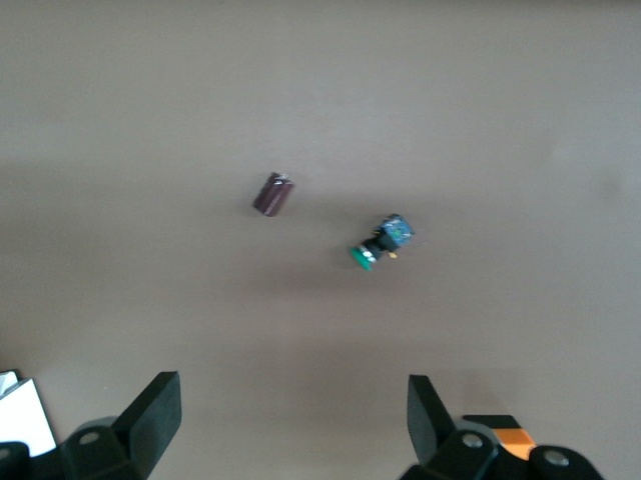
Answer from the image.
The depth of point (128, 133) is 49.0 cm.
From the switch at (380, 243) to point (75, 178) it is 40.5 cm.
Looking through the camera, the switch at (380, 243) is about 49.6 cm away.
